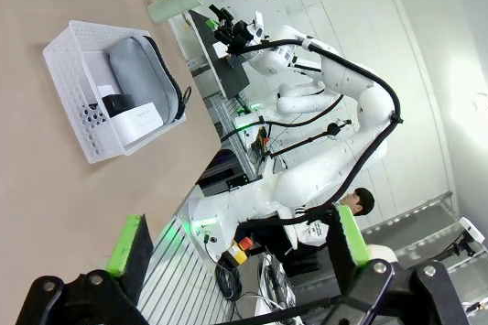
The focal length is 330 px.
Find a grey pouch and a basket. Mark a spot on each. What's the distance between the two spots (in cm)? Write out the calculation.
Grey pouch: at (144, 77), depth ≈ 64.0 cm
Basket: at (77, 56), depth ≈ 44.0 cm
Gap in the image plane ≈ 5.8 cm
Depth gap = 64.0 − 44.0 = 20.0 cm
Straight-line distance = √(gap in the image plane² + depth gap²) = √(5.8² + 20.0²) = 20.8 cm
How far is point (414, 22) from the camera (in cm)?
284.3
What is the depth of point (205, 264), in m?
0.96
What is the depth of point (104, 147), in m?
0.46
